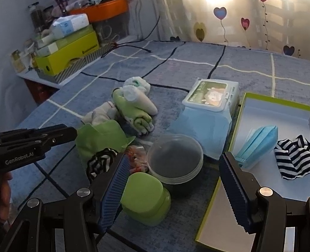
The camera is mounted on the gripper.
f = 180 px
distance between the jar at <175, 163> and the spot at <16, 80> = 125.9 cm
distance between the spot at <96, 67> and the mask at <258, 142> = 56.4 cm
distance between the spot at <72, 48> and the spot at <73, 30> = 7.4 cm
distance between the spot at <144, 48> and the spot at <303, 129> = 60.2 cm
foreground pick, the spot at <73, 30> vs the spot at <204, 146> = the spot at <204, 146>
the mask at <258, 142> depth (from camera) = 22.5 cm
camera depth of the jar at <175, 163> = 21.8 cm
